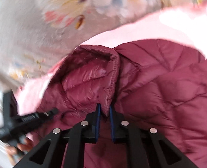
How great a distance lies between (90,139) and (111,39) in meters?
0.247

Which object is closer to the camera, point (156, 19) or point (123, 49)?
point (123, 49)

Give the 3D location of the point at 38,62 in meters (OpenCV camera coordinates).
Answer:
(-0.314, -0.100, 0.357)

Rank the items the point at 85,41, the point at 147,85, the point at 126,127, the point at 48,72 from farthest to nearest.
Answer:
the point at 48,72, the point at 85,41, the point at 147,85, the point at 126,127

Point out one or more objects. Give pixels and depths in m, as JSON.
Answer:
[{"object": "pink garment", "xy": [150, 27], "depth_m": 0.197}]

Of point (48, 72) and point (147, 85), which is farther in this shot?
point (48, 72)

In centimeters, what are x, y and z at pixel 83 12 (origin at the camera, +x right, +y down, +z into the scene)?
(-5.9, -20.5, 20.1)

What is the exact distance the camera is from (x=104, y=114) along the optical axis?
11.8 centimetres

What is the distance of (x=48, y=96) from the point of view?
0.265 m

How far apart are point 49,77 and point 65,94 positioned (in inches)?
10.27

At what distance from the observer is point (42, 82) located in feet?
1.391

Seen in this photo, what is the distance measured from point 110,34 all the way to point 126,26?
65 millimetres

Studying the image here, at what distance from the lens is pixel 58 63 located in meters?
0.389

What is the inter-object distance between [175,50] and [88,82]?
186mm

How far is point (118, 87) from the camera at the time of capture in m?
0.145

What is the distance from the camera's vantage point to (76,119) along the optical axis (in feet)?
0.612

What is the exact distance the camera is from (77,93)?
8.16 inches

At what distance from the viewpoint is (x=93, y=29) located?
273 mm
